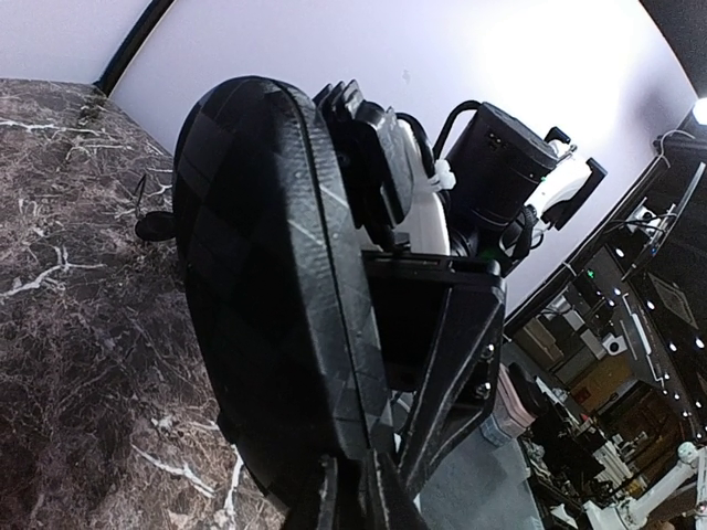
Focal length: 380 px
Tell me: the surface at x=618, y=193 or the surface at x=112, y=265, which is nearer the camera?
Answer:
Checking the surface at x=618, y=193 against the surface at x=112, y=265, the one with less depth is the surface at x=112, y=265.
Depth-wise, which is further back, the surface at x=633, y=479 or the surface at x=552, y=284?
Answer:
Between the surface at x=633, y=479 and the surface at x=552, y=284, the more distant from the lens is the surface at x=633, y=479.
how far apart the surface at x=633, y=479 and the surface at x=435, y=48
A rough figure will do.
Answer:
The direct distance between the surface at x=633, y=479 and the surface at x=435, y=48 works out to 399 cm.
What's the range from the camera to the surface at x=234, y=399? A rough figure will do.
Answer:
Along the camera's viewing axis, the surface at x=234, y=399 is 10 cm out.
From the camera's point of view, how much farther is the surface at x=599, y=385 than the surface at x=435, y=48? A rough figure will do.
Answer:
The depth offset of the surface at x=599, y=385 relative to the surface at x=435, y=48 is 361 cm.
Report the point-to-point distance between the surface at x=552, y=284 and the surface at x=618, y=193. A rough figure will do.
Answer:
As the crow flies, the surface at x=552, y=284 to the surface at x=618, y=193 is 25 cm.
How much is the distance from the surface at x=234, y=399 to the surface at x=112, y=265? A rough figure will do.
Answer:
Measured in 3D, the distance from the surface at x=234, y=399 to the surface at x=112, y=265 is 31 cm.
